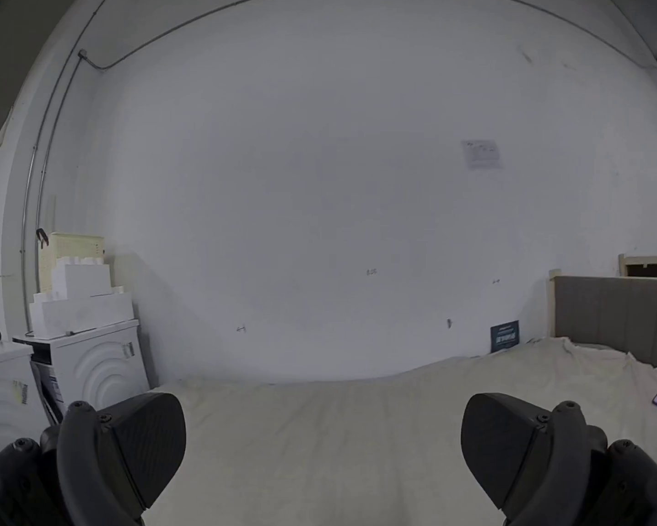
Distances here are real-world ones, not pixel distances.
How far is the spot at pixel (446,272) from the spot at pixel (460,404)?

0.611 m

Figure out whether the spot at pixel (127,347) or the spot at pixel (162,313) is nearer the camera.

the spot at pixel (127,347)

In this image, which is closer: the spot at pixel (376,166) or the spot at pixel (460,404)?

the spot at pixel (460,404)

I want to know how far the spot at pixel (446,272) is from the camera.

1.116 m

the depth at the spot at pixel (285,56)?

1.213 m

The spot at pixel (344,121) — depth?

1.172 m

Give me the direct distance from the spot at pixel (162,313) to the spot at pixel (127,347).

0.282 m

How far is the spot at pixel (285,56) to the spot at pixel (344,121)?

0.625 m

